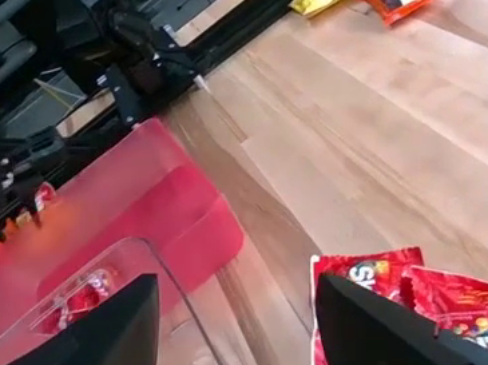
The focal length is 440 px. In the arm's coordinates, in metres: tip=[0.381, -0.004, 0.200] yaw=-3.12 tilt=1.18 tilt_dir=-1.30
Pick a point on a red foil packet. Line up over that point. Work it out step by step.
Red foil packet: pixel (487, 312)
Where the gripper would land: below the image
Error right in the image ≈ 0.064 m
Error up in the image ≈ 0.065 m
Image right, in the arm's axes = (cos(yaw), sin(yaw)) = (cos(-3.12), sin(-3.12)) = (-1.000, -0.022)
Image up, in the arm's axes = (-sin(yaw), cos(yaw)) = (0.022, -1.000)
Move = error right × image right + error up × image up = 0.064 × (-1.000, -0.022) + 0.065 × (0.022, -1.000) = (-0.063, -0.066) m
Target = tip + move = (0.381, -0.004) + (-0.063, -0.066) = (0.318, -0.070) m
Distance to move = √((-0.063)² + (-0.066)²) = 0.091 m
Lined up to begin with (within 0.02 m)? 0.091 ≥ 0.02, so no
